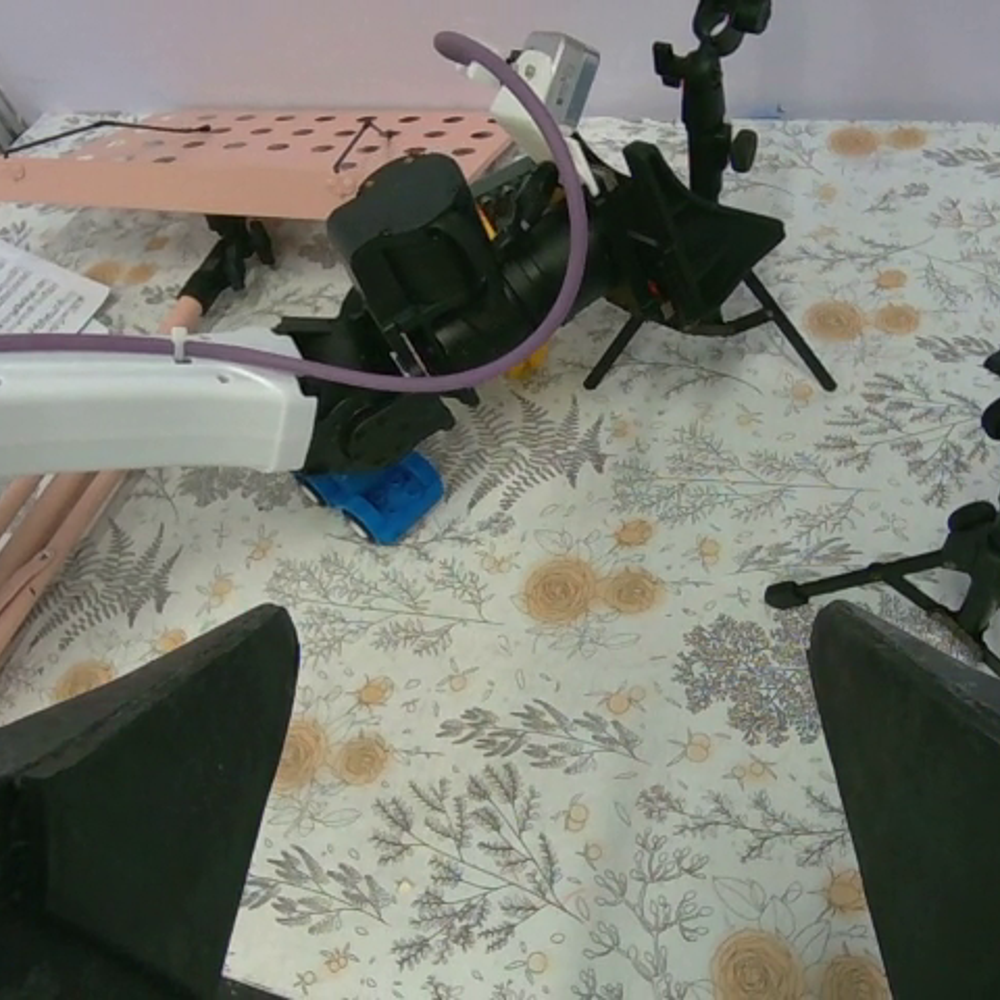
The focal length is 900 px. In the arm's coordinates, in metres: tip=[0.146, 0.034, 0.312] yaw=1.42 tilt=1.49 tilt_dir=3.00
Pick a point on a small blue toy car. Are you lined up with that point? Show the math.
Small blue toy car: pixel (384, 498)
Spot straight below the gripper: (677, 948)
Gap right in the image ~ -0.158 m
Gap up in the image ~ 0.251 m
Image right, in the arm's axes = (cos(yaw), sin(yaw)) = (cos(1.42), sin(1.42)) = (0.150, 0.989)
Image up, in the arm's axes = (-sin(yaw), cos(yaw)) = (-0.989, 0.150)
Move = gap right * image right + gap up * image up = -0.158 * (0.150, 0.989) + 0.251 * (-0.989, 0.150) = (-0.272, -0.119) m
Target = tip + move = (0.146, 0.034) + (-0.272, -0.119) = (-0.126, -0.085) m
Distance to move = sqrt((-0.272)**2 + (-0.119)**2) = 0.297 m
Lined up (within 0.02 m)? 0.297 >= 0.02, so no
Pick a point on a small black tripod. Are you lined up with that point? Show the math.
Small black tripod: pixel (711, 157)
Spot straight below the gripper: (677, 948)
Gap right in the image ~ 0.056 m
Gap up in the image ~ 0.368 m
Image right, in the arm's axes = (cos(yaw), sin(yaw)) = (cos(1.42), sin(1.42)) = (0.150, 0.989)
Image up, in the arm's axes = (-sin(yaw), cos(yaw)) = (-0.989, 0.150)
Move = gap right * image right + gap up * image up = 0.056 * (0.150, 0.989) + 0.368 * (-0.989, 0.150) = (-0.356, 0.111) m
Target = tip + move = (0.146, 0.034) + (-0.356, 0.111) = (-0.210, 0.145) m
Distance to move = sqrt((-0.356)**2 + 0.111**2) = 0.373 m
Lined up (within 0.02 m)? 0.373 >= 0.02, so no
